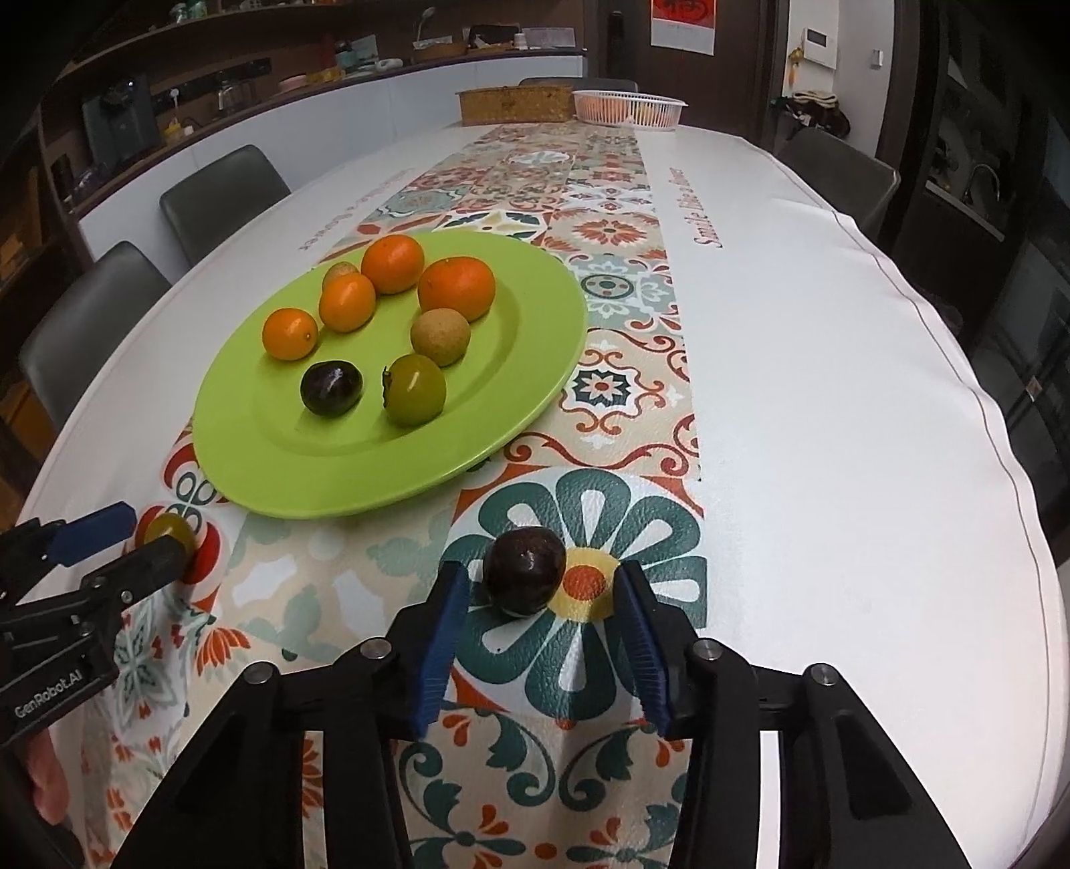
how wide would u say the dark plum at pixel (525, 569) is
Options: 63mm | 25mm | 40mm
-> 25mm
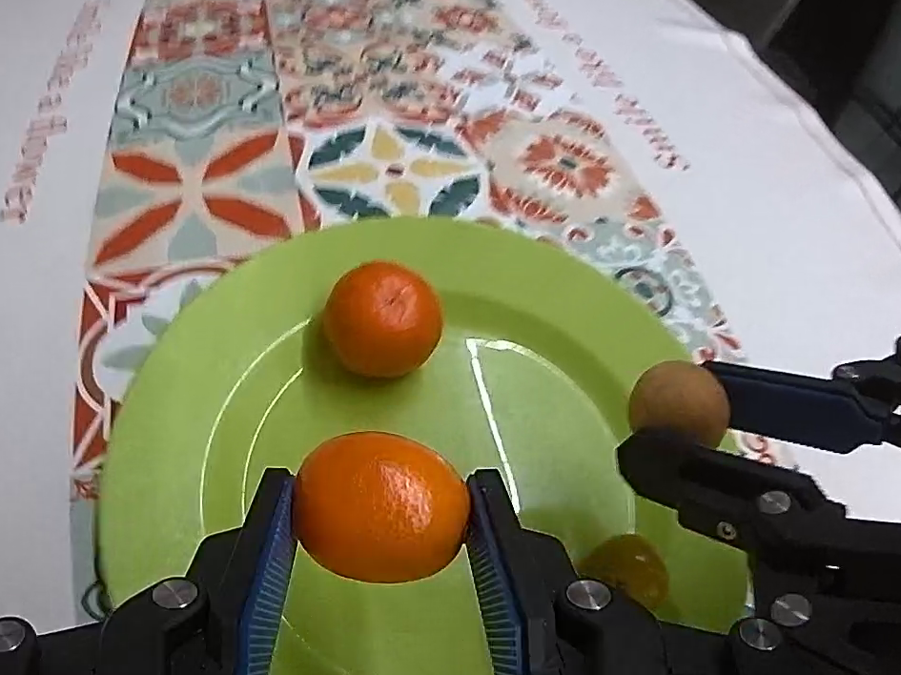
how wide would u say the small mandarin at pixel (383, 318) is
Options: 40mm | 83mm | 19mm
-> 40mm
